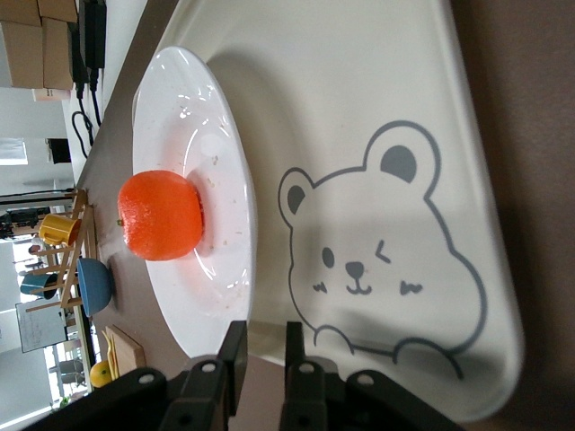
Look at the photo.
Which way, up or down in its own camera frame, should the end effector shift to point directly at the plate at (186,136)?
up

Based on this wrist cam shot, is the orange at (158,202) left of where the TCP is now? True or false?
true

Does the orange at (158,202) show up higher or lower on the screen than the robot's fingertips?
higher

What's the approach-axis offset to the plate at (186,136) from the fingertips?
13.3 centimeters

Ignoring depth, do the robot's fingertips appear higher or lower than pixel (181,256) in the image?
lower

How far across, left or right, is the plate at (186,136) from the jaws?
7.2 centimeters left

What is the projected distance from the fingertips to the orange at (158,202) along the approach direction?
10.5 centimeters

